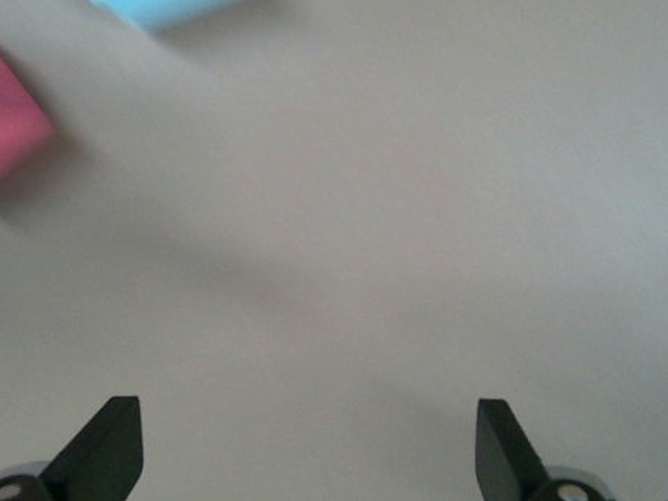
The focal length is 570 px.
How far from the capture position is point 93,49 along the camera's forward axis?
282 millimetres

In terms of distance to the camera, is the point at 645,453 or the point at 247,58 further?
the point at 645,453

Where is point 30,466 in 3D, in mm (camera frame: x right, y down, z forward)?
(-168, 119, 322)

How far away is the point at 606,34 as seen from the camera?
0.888 ft

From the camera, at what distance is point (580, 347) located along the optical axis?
0.299 meters

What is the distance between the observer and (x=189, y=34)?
0.278 metres

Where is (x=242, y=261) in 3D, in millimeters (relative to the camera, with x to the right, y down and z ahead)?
(-48, 5, 298)

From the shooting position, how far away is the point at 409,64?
0.909ft

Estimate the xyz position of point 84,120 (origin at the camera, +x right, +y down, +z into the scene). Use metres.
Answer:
(-0.127, -0.066, 0.288)

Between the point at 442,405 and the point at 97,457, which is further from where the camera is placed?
the point at 442,405

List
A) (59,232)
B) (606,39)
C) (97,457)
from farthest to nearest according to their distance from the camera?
(59,232) → (606,39) → (97,457)

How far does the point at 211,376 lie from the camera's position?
1.016 feet

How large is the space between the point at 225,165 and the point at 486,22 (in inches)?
5.81

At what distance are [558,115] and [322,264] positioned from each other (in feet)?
0.460

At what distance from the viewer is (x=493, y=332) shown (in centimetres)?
30.0

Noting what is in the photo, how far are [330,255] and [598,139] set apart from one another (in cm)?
14.7

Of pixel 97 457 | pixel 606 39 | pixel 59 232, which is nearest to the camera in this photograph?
pixel 97 457

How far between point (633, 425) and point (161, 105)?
0.299 m

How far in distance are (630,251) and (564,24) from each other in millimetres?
119

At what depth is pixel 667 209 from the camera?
0.284 m

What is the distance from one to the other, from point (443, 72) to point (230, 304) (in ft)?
0.527

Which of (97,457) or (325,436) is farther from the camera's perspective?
(325,436)

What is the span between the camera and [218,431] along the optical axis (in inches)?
12.41
